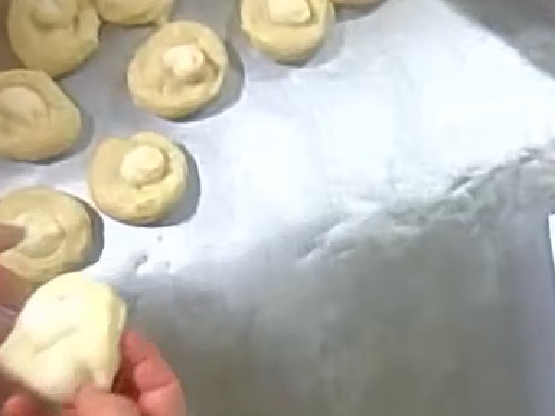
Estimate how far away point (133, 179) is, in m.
0.559
